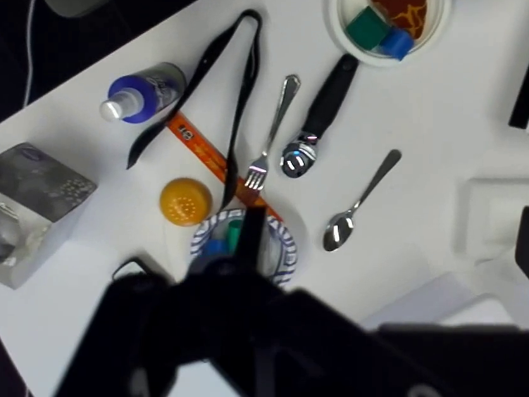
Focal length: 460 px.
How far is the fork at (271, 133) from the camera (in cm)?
66.1
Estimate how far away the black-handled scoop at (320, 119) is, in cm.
62.4
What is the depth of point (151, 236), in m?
0.693
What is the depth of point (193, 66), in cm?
60.9
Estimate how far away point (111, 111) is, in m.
0.465
